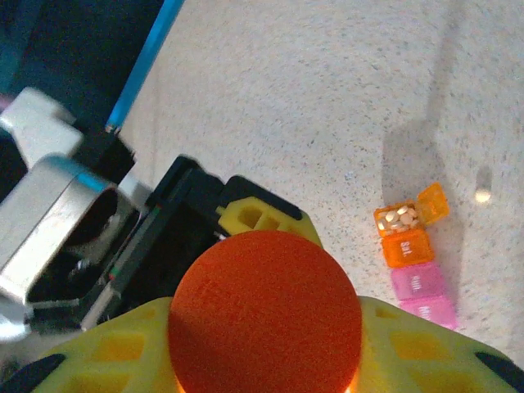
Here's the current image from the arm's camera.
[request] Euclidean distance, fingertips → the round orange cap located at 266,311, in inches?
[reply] 0.8 in
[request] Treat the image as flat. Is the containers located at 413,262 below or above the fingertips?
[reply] above
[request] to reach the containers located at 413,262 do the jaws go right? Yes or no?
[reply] yes
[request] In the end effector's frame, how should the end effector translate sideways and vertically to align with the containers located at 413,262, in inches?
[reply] 5.1 in to the right; 3.9 in down
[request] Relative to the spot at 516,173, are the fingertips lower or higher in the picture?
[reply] lower
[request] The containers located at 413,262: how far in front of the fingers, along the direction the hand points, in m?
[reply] 0.158 m
